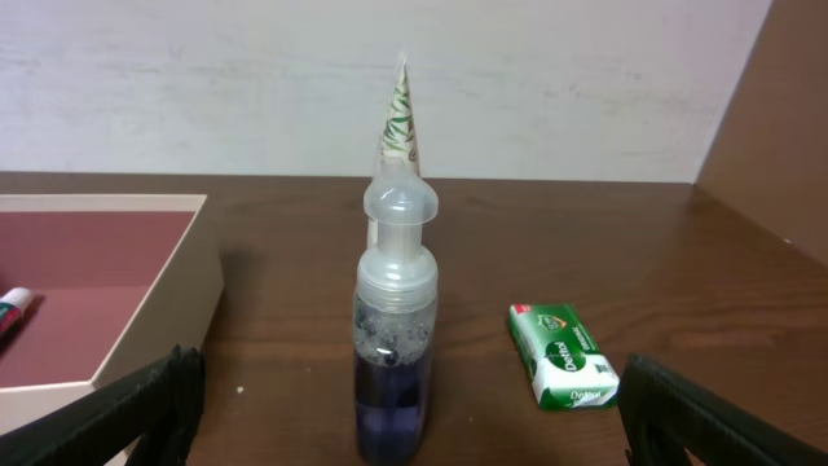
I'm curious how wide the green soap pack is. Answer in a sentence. The estimated width of the green soap pack is 55 mm.
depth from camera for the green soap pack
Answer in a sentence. The estimated depth of the green soap pack from the camera is 281 mm.
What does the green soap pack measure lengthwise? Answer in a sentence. From one end to the other, the green soap pack is roughly 84 mm.
